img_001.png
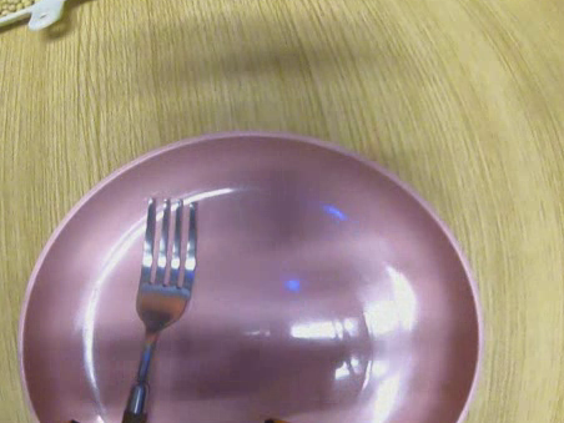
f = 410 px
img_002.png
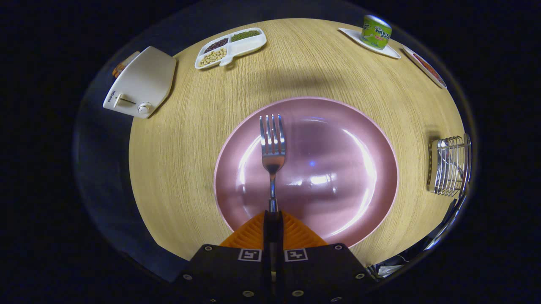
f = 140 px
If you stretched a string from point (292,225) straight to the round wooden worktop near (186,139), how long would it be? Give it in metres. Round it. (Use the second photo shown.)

~0.21 metres

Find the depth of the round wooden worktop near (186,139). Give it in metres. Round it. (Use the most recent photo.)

~0.19 metres

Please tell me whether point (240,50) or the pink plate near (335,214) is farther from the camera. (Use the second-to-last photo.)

point (240,50)

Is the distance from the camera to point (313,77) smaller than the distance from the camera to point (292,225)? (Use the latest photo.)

no

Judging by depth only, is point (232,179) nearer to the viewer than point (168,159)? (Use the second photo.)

yes

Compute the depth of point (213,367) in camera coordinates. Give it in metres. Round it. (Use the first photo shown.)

~0.17 metres

